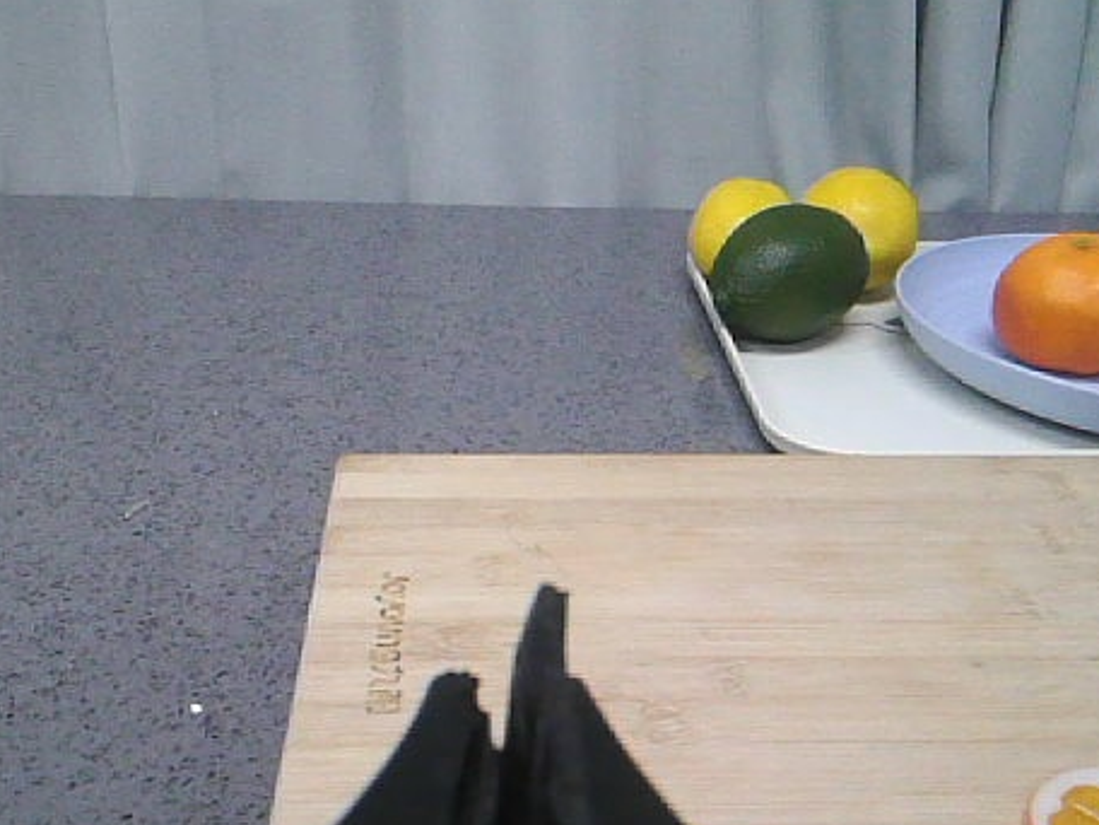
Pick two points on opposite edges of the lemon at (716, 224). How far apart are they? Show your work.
Actual span ≈ 5.3 cm
Endpoints: (690, 247), (765, 182)
Span in the image = √((765 − 690)² + (247 − 182)²) = 99 px
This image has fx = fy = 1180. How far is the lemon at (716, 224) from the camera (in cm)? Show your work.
Distance from the camera = focal length × actual span ÷ span in the image = 1180 × 5.3 ÷ 99 = 63.2 cm
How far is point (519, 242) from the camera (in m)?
0.742
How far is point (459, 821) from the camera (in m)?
0.094
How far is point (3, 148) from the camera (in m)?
0.774
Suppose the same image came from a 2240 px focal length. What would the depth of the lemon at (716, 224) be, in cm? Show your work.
Distance from the camera = focal length × actual span ÷ span in the image = 2240 × 5.3 ÷ 99 = 119.9 cm
